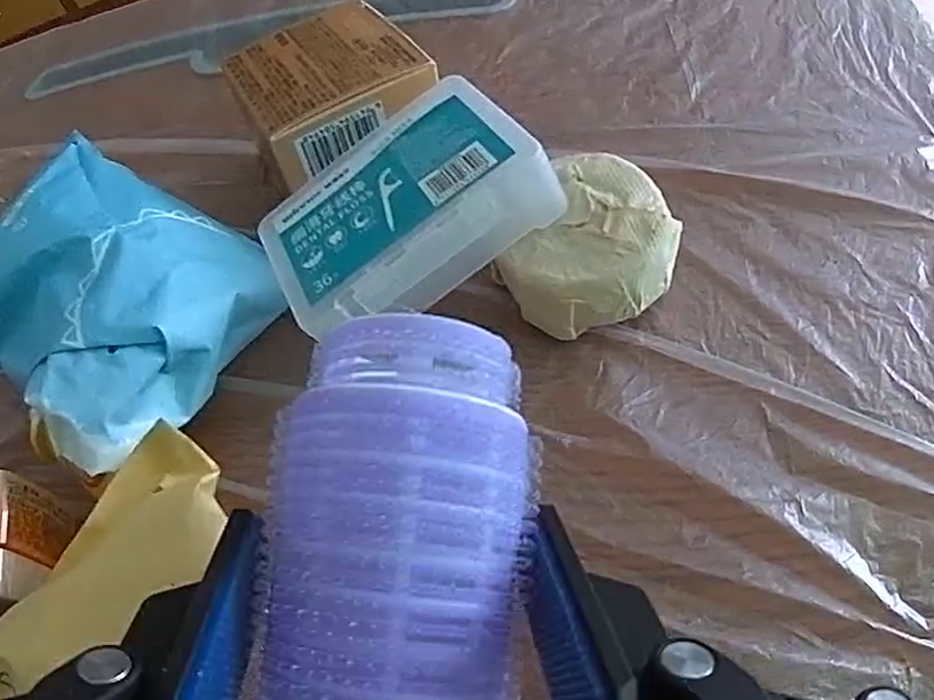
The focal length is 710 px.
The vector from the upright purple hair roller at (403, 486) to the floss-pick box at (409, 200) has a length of 10.8 centimeters.
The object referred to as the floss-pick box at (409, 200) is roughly 8.1 centimeters long.
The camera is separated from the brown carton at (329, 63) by 21.1 centimeters.
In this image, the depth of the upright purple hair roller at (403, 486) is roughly 9.8 centimeters.
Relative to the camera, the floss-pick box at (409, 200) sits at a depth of 18.6 centimeters.
